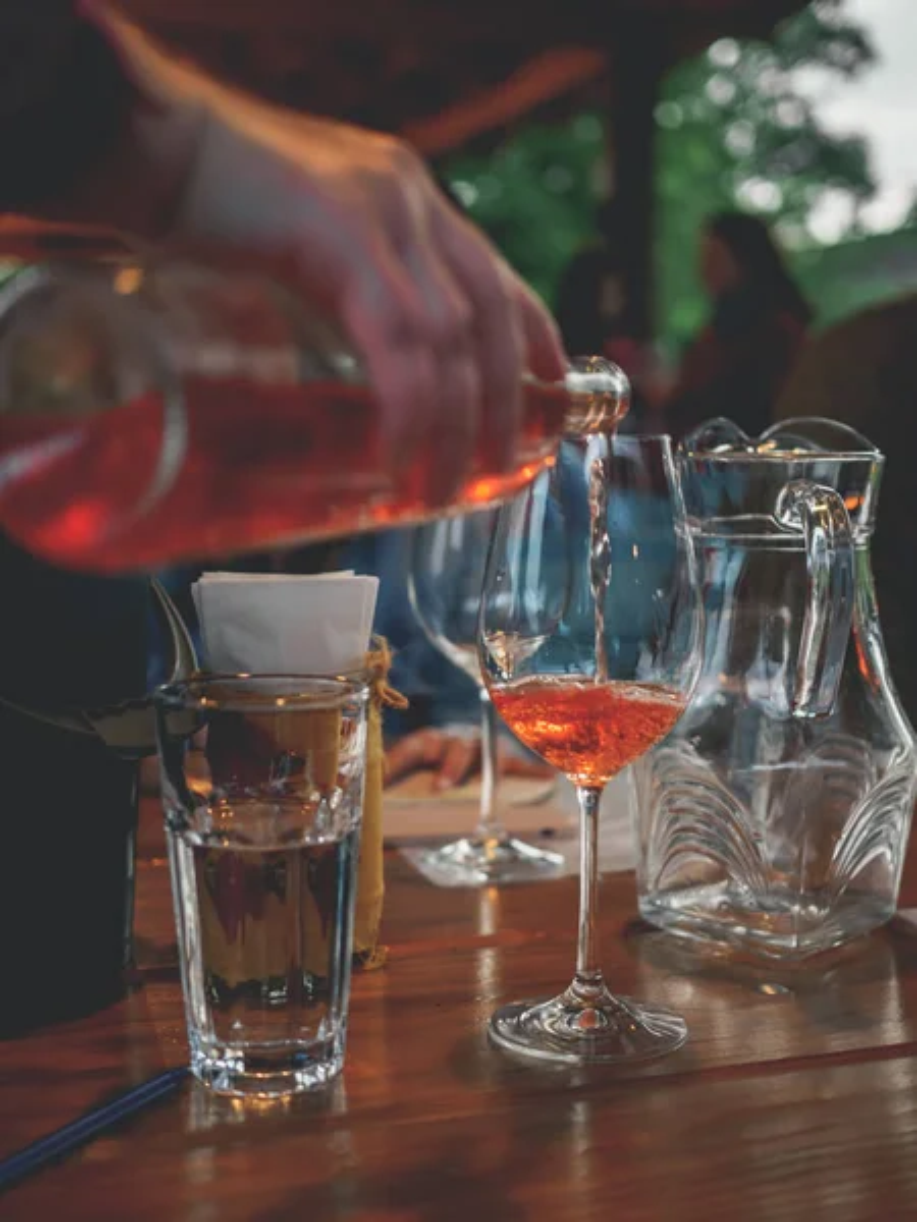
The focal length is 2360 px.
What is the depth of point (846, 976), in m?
0.951
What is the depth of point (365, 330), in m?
0.668
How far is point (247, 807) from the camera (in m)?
0.838
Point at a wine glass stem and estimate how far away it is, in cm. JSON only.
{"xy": [587, 897], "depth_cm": 88.9}
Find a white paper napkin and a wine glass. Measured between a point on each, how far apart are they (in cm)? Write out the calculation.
White paper napkin: pixel (286, 622), depth ≈ 89.4 cm
Wine glass: pixel (589, 687), depth ≈ 88.8 cm
Gap in the image plane ≈ 11.7 cm
Depth gap = 89.4 - 88.8 = 0.6 cm
Straight-line distance = √(gap in the image plane² + depth gap²) = √(11.7² + 0.6²) = 11.7 cm
